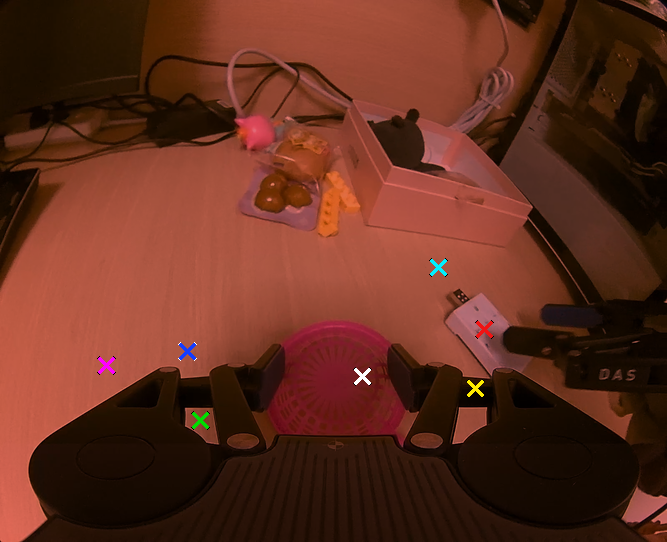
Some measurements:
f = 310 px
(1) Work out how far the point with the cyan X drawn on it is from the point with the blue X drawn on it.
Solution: Approx. 24.5 centimetres.
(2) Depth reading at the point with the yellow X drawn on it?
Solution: Approx. 8.5 centimetres.
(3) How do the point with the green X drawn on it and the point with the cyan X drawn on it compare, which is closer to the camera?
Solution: The point with the green X drawn on it.
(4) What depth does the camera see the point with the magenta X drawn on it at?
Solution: Approx. 16.1 centimetres.
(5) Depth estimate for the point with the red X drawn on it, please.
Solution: Approx. 24.3 centimetres.
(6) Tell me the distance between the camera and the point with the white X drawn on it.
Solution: Approx. 13.7 centimetres.
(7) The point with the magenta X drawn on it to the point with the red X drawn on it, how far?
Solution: Approx. 29.5 centimetres.
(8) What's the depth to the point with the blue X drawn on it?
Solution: Approx. 18.9 centimetres.
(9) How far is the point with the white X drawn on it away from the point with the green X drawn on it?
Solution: Approx. 10.2 centimetres.
